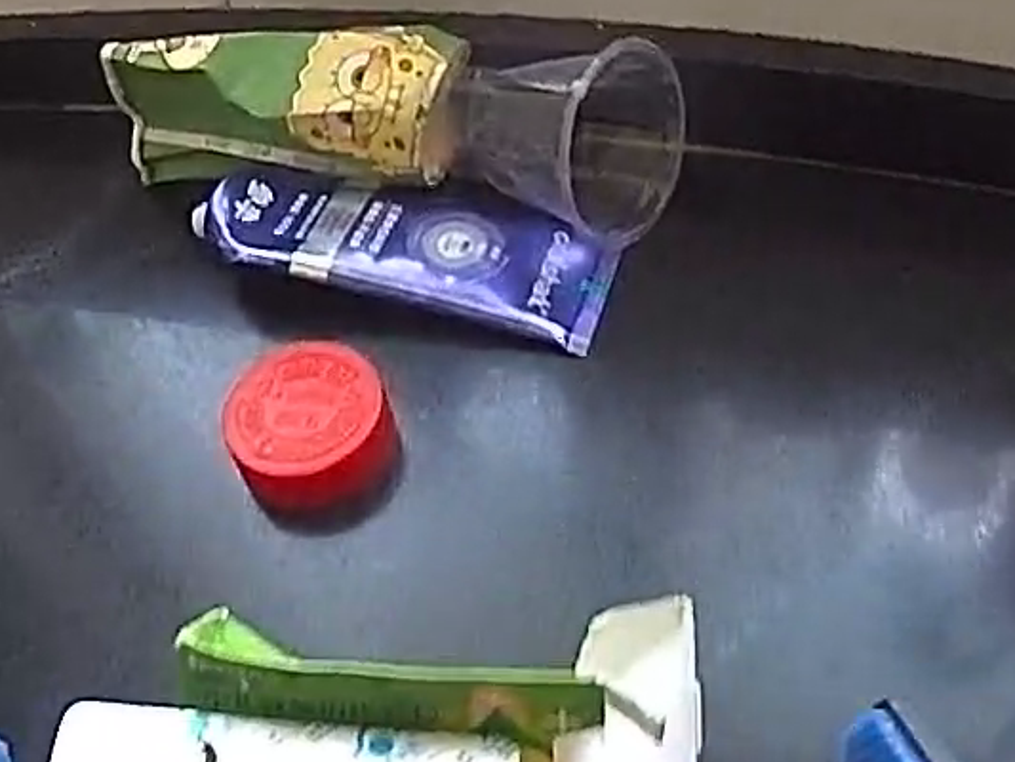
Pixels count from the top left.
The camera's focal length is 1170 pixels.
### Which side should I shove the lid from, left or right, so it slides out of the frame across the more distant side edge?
left

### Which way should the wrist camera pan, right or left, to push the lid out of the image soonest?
right

